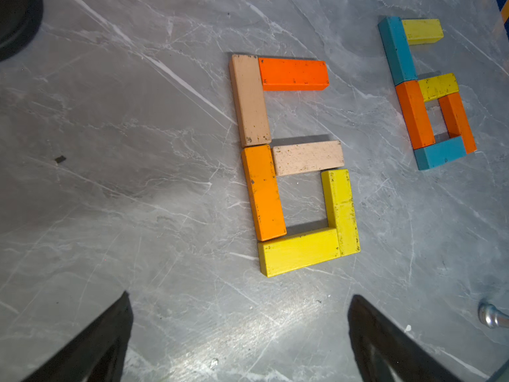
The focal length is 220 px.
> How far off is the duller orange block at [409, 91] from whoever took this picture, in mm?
310 mm from the camera.
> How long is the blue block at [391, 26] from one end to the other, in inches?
3.5 in end to end.
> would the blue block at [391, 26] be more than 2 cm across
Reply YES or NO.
YES
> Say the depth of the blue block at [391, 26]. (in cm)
About 31.5 cm.
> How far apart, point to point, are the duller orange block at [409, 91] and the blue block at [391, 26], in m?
I get 0.091 m.
